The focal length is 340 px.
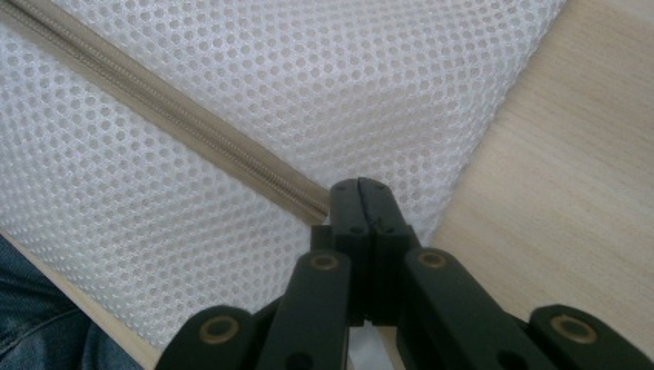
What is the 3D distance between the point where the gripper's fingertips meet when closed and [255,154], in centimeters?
3.8

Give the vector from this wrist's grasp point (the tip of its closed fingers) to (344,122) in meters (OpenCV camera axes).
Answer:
(-0.003, -0.028, 0.002)

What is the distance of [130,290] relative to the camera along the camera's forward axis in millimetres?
122

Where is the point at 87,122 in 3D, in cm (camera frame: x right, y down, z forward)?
(-8.9, -2.3, 12.3)

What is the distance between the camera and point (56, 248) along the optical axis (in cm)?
12.9

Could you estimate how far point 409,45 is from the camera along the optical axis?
11.2cm

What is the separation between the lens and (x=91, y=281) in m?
0.13

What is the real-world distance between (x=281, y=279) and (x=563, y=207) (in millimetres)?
90

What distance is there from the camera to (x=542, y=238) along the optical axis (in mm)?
104

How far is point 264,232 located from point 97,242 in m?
0.06

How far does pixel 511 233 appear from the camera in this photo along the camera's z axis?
0.11 meters

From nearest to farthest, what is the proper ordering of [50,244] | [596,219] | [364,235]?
[364,235] < [596,219] < [50,244]

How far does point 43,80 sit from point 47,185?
39 mm

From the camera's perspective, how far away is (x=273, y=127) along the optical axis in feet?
0.39

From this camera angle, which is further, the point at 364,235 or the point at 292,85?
the point at 292,85

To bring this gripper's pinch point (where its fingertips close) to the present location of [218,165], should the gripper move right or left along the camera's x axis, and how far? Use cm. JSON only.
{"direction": "left", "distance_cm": 4.7}

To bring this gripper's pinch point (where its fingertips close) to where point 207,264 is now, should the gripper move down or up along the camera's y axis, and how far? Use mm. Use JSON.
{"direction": "down", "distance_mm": 22}

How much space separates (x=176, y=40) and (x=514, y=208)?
13.0 cm

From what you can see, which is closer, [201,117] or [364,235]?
[364,235]

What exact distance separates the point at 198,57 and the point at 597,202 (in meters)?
0.14

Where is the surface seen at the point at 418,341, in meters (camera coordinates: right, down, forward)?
(0.017, 0.030, 0.063)

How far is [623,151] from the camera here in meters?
0.10

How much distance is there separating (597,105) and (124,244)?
0.545 ft

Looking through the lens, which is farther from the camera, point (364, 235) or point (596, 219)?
point (596, 219)

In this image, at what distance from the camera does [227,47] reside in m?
0.12

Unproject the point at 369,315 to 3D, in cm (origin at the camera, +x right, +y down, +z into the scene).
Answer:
(1.0, 2.9, 7.4)

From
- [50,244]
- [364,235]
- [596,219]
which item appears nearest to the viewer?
[364,235]
